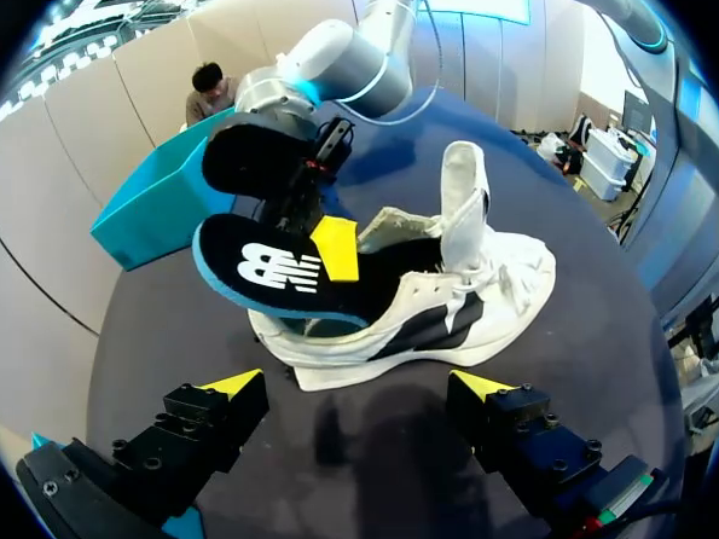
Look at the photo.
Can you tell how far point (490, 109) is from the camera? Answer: 175.8 centimeters
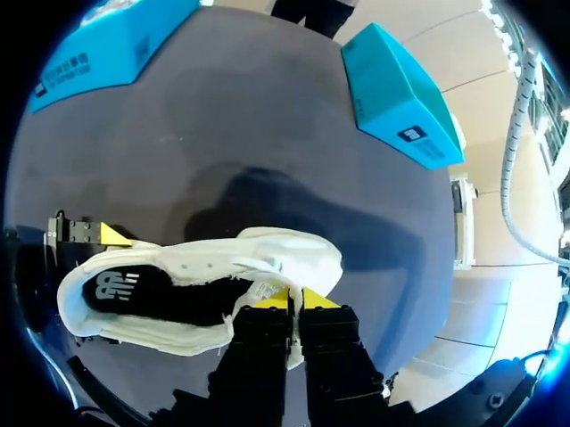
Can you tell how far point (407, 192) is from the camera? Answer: 38.1 centimeters
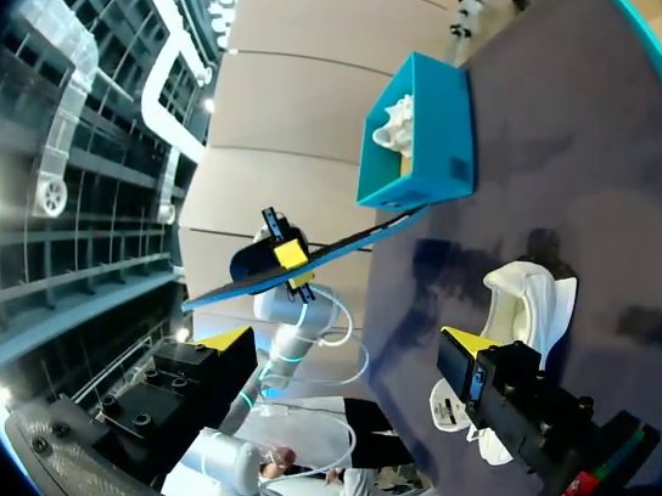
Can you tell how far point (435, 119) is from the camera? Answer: 40.6 centimeters
